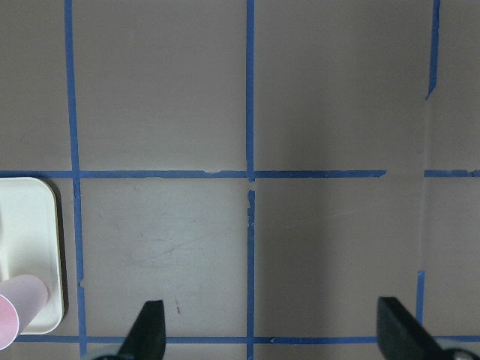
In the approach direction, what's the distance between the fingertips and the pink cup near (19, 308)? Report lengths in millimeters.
About 241 mm along the axis.
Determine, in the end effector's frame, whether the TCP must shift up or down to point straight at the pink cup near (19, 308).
For pointing at the pink cup near (19, 308), the required vertical shift in the end effector's frame is down.
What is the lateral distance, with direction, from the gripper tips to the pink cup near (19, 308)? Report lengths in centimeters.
Roughly 28.2 cm left for the pink cup near (19, 308).
